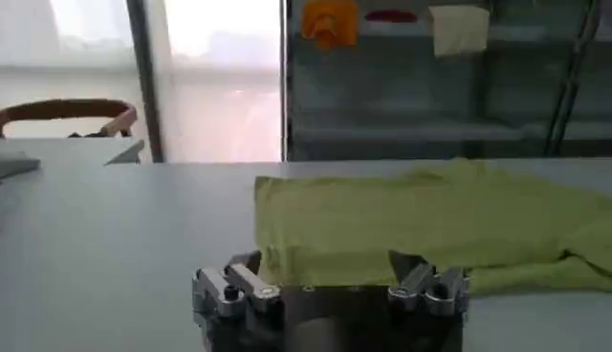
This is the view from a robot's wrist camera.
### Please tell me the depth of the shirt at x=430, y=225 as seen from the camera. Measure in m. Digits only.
0.39

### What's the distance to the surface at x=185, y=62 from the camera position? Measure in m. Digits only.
1.55

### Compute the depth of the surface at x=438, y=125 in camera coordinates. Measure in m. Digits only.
1.24

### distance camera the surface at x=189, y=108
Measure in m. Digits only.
1.64

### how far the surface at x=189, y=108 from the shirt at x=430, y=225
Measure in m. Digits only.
1.52

